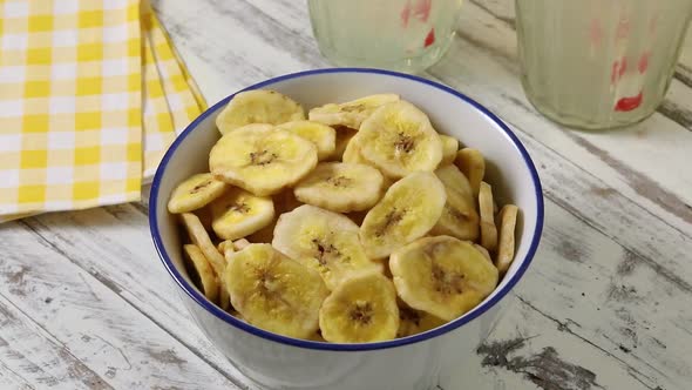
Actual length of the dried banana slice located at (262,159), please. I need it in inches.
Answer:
1.4 in.
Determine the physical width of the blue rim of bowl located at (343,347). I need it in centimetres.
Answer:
11.3 cm.
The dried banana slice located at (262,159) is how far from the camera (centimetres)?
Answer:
48.9 cm.
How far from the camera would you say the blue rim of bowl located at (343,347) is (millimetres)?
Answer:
428 mm.
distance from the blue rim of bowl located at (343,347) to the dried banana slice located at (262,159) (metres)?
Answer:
0.085 m.
